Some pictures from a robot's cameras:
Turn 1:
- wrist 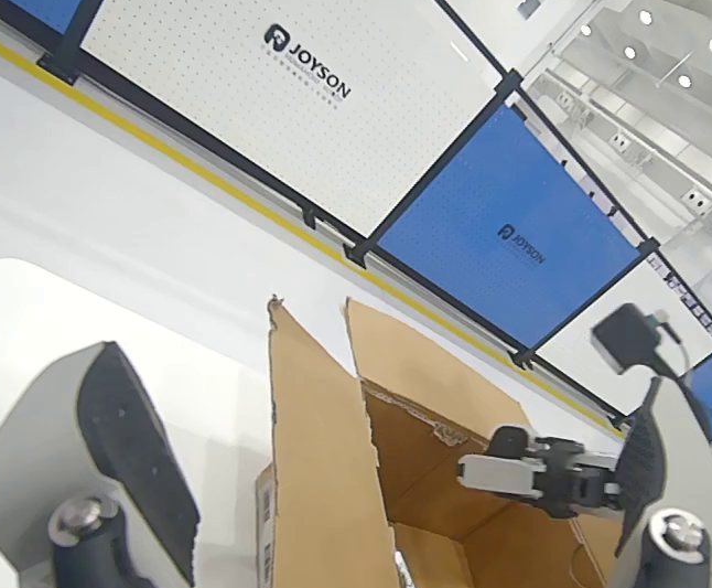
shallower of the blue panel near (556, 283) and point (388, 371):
point (388, 371)
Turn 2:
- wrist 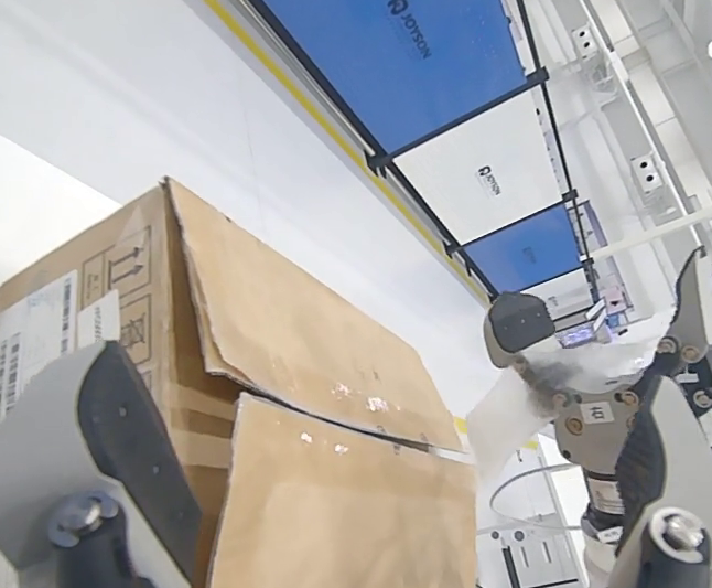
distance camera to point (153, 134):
160 centimeters
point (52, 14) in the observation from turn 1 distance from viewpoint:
207 centimeters
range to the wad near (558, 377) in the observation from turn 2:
31 centimeters
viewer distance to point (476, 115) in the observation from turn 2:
312 centimeters
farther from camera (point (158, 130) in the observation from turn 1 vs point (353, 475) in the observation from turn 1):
point (158, 130) in the observation from turn 1
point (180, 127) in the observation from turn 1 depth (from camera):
236 centimeters
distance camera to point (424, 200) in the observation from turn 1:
272 centimeters
